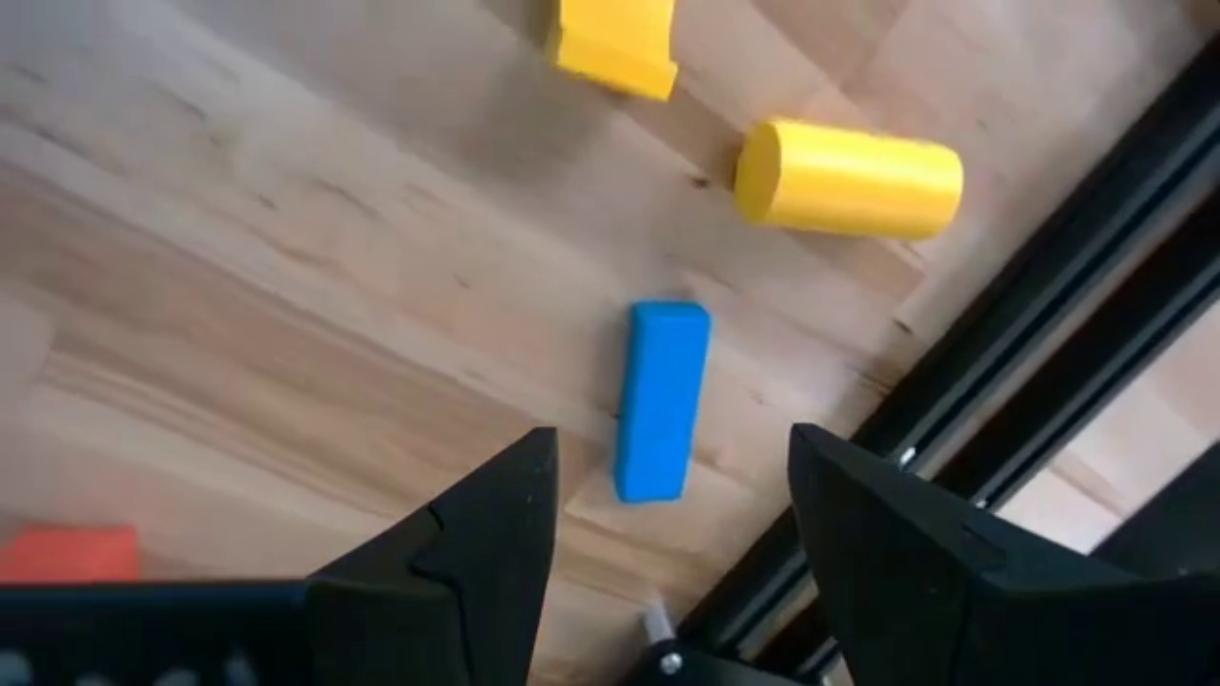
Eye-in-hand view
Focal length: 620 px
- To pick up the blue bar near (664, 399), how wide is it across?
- about 2.8 cm
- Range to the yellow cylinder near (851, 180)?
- about 17.6 cm
